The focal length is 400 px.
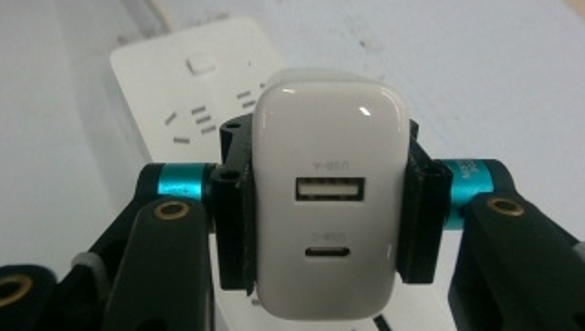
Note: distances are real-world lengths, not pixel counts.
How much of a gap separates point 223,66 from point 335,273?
15.2 cm

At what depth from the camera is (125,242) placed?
0.256ft

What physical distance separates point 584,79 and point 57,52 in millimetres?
373

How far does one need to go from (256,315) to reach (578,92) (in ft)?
0.952

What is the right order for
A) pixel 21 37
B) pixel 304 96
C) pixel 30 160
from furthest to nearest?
1. pixel 21 37
2. pixel 30 160
3. pixel 304 96

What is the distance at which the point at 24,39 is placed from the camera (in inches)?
9.46

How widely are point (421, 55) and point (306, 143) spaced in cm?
23.2

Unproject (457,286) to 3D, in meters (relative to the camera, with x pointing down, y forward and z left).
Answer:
(0.025, 0.081, -0.034)

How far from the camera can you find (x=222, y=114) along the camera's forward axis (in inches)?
7.97

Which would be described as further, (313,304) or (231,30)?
(231,30)

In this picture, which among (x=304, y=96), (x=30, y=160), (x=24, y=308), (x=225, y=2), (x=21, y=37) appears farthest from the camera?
(x=225, y=2)

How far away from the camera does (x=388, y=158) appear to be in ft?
0.297

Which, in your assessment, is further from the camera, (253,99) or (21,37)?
(21,37)

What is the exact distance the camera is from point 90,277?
0.223 ft

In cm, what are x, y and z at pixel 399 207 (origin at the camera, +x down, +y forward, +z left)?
(1.0, 9.4, -2.5)

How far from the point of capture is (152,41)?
0.714 feet

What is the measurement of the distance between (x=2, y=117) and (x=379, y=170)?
0.219 metres

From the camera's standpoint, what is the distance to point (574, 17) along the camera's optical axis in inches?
13.60

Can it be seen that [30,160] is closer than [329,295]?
No

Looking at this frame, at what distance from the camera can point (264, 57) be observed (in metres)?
0.225

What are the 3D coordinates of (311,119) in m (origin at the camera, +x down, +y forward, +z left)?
(-0.010, 0.088, -0.004)

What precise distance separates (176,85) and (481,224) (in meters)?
0.172

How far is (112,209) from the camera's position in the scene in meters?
0.199
